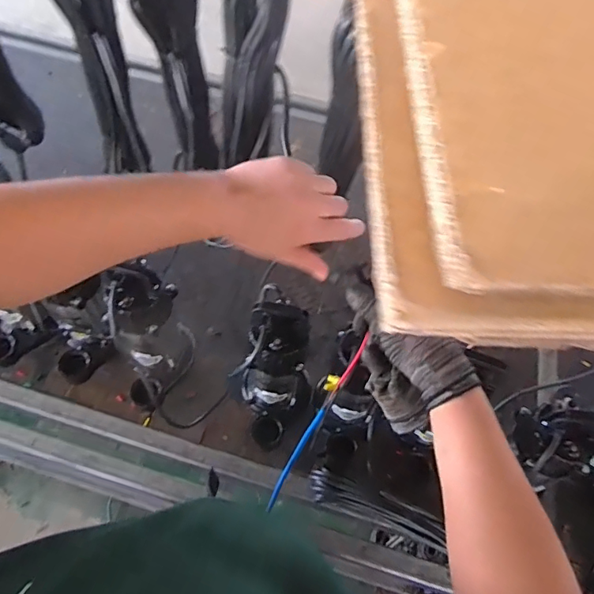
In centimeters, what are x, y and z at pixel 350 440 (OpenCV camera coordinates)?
(8.9, 23.8, 81.9)

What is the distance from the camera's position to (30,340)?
89.3 centimetres

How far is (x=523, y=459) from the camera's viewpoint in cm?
69.8

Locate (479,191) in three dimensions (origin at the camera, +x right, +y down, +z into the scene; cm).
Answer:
(5.5, -3.2, 14.8)

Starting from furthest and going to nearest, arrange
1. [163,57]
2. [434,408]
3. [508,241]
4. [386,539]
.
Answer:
[386,539]
[163,57]
[434,408]
[508,241]

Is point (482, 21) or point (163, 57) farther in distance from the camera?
point (163, 57)

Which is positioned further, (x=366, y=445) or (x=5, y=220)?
(x=366, y=445)

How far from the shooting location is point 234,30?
0.484 m

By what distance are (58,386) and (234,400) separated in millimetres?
326

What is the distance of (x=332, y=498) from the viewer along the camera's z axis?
0.831m

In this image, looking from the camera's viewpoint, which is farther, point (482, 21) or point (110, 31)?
point (110, 31)

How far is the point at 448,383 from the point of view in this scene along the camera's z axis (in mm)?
474

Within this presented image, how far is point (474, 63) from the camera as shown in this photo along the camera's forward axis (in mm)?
170

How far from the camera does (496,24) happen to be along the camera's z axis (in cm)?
18.0

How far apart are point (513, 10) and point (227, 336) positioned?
2.858 ft

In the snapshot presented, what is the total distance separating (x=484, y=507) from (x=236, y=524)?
9.11 inches

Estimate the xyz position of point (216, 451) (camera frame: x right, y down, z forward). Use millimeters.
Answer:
(-145, 277, 884)

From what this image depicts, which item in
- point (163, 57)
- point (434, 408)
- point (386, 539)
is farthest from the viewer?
point (386, 539)

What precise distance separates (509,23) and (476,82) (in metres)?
0.035

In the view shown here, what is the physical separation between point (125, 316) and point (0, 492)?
1.195 m

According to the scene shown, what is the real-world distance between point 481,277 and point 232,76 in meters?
0.455

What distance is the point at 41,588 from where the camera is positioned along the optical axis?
271mm

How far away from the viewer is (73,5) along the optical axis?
1.779ft
